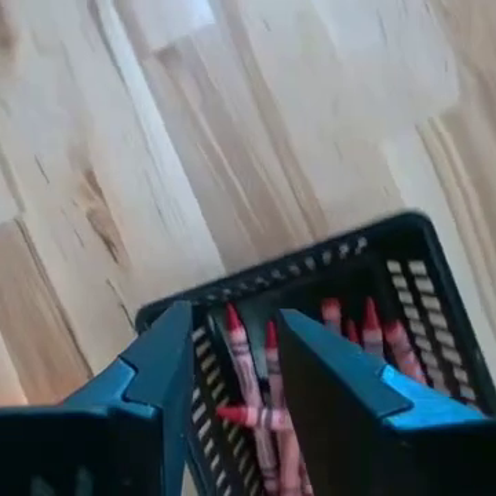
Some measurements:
**Question:** Would the fingertips undershoot the level of the black basket seen at [380, 262] were the gripper moved 12 cm forward along its axis?
**Answer:** No

**Question:** left or right: gripper position relative to the black basket seen at [380, 262] in the image?
**Answer:** left

**Question:** Is the red crayon seen at [371, 332] outside the sphere of radius 20 cm centered on the gripper fingertips?
**Answer:** No

